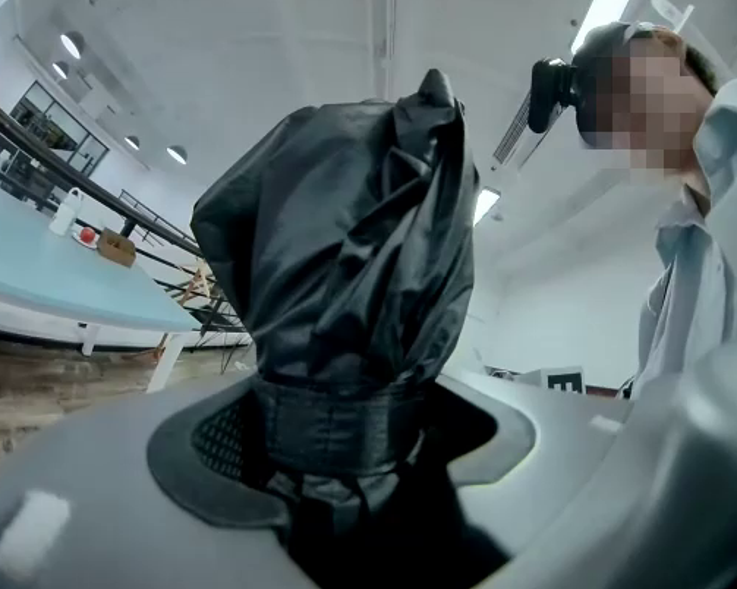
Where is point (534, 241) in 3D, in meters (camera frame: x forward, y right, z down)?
(3.097, 2.688, -0.776)

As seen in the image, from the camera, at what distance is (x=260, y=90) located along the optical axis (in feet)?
7.85

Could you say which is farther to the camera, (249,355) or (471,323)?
(471,323)

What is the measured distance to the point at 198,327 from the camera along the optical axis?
2.877ft

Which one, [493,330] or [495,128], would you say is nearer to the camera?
[495,128]

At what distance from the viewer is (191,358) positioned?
1.97 metres

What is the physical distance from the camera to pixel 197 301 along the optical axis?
136.05 inches

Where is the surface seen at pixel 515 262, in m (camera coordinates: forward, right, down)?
(3.637, 2.656, -0.499)

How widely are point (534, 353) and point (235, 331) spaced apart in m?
4.27

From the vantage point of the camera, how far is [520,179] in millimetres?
2216

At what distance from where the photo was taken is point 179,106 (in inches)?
110.13

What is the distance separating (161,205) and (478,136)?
281.26 inches

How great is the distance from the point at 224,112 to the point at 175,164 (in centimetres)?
282.1

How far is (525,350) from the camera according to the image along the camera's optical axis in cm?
293.1

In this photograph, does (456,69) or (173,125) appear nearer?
(456,69)

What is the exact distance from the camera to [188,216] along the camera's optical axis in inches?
168.66

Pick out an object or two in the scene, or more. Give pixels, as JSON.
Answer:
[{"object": "umbrella", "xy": [353, 270]}]

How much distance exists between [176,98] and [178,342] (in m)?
5.72
